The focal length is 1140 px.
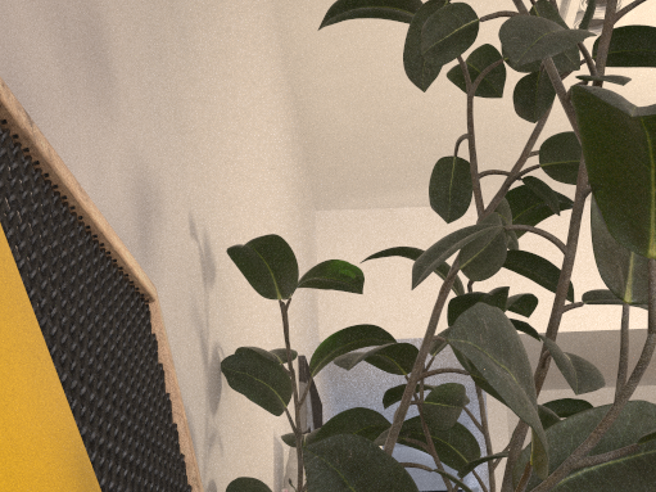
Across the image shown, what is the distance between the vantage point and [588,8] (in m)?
2.00

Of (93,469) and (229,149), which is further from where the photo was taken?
(229,149)

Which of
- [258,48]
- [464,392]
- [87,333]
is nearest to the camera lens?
[87,333]

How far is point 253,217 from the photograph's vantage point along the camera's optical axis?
11.4 feet

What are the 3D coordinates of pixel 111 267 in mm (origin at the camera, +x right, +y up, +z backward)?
(-241, -26, -1304)

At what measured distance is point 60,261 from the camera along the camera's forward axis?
1062 mm

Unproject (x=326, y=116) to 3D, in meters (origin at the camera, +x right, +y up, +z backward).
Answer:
(0.00, 0.63, -5.71)

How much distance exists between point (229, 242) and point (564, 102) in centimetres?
148

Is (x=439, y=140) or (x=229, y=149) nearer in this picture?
(x=229, y=149)

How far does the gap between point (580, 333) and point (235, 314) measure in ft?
13.7

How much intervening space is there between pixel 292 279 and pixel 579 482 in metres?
1.47

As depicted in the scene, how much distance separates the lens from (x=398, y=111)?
5662 millimetres

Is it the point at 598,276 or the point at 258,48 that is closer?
the point at 258,48

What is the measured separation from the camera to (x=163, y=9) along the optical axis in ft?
7.06

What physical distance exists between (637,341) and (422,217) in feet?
5.09

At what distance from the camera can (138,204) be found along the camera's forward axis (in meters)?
1.82

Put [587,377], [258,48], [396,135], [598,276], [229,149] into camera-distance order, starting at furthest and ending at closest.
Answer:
1. [598,276]
2. [396,135]
3. [258,48]
4. [229,149]
5. [587,377]

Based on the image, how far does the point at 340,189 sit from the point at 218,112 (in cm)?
385

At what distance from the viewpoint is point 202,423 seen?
2310mm

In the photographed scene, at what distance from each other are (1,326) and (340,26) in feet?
13.8

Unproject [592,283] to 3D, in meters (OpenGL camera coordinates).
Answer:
(1.59, -0.22, -6.75)

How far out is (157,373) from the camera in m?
1.43

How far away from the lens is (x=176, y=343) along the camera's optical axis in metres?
2.08
